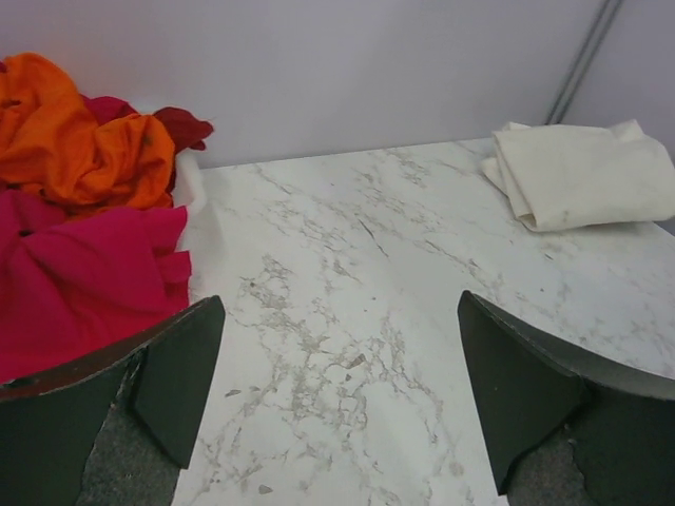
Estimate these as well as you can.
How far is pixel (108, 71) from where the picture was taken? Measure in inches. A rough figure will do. around 20 in
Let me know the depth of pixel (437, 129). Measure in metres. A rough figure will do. around 0.81 m
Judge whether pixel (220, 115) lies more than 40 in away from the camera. no
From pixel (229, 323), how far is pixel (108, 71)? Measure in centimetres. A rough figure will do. around 36 cm
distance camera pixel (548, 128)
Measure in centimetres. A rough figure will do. around 73 cm
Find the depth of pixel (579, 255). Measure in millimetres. around 617 mm
